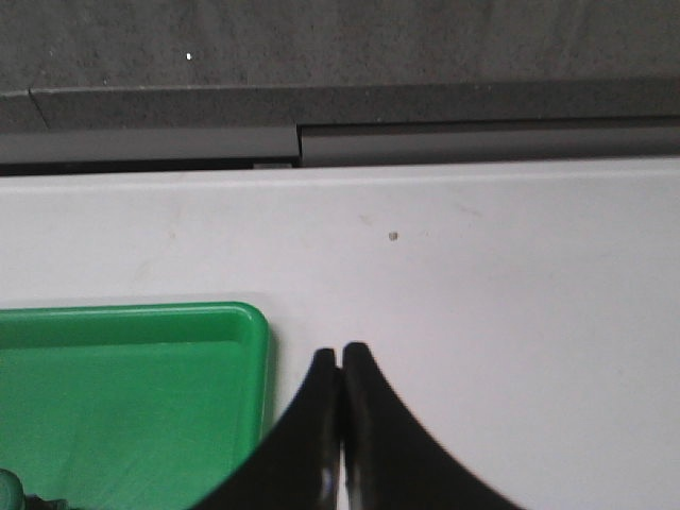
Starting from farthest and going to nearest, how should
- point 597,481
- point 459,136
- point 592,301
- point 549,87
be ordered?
point 459,136, point 549,87, point 592,301, point 597,481

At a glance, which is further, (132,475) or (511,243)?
(511,243)

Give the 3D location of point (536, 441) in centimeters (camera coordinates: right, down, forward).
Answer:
(13.2, 13.1, 34.9)

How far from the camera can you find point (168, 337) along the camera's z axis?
1.299 feet

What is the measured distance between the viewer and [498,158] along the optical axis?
0.537 m

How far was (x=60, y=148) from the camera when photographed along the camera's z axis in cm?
52.1

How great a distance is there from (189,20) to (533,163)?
37.6 cm

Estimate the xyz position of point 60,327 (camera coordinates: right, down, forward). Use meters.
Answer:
(-0.205, 0.063, 0.390)

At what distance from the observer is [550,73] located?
1.500ft

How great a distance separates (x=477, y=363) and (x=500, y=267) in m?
0.096

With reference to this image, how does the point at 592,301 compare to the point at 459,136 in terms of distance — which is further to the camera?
the point at 459,136

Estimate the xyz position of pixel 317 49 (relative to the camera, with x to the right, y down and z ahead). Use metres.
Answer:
(-0.018, -0.181, 0.493)

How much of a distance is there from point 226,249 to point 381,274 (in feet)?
0.453

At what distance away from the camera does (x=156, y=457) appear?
1.129ft

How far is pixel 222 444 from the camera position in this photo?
0.349 m

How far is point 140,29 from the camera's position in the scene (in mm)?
523

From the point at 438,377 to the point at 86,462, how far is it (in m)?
0.243

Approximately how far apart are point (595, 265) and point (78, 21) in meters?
0.546

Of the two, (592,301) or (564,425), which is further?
(592,301)

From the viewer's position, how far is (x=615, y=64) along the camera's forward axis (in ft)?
1.528

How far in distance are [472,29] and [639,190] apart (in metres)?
0.222

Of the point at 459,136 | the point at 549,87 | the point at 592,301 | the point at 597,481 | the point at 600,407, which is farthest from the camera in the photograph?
the point at 459,136

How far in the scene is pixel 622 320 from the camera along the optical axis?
0.410 m
